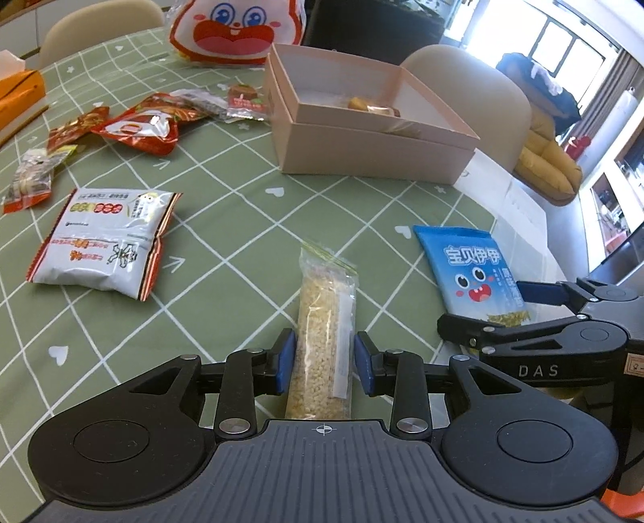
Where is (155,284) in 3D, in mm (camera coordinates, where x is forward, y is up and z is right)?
(164, -11, -103)

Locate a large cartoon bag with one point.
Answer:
(236, 27)

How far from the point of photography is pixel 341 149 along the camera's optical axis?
0.790 ft

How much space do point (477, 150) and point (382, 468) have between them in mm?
460

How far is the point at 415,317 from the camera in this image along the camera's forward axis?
0.199 metres

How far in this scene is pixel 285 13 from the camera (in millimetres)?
332

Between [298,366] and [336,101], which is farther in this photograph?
[336,101]

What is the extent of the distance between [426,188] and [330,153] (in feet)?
0.367

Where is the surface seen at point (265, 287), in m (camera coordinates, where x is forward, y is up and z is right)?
(0.182, -0.013, -0.035)

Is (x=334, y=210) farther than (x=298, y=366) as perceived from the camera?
Yes

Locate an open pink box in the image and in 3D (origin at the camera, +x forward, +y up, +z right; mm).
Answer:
(362, 120), at (221, 117, 31)

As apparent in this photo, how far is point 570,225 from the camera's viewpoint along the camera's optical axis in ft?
7.256

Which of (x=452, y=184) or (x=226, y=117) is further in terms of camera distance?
(x=452, y=184)

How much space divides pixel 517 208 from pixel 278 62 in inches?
13.47

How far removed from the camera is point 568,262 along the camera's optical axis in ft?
5.991

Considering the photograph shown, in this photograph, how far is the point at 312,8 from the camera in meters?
1.655

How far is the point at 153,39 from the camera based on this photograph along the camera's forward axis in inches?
14.60

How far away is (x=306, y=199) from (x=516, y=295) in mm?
192

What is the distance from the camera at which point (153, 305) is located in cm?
15.6
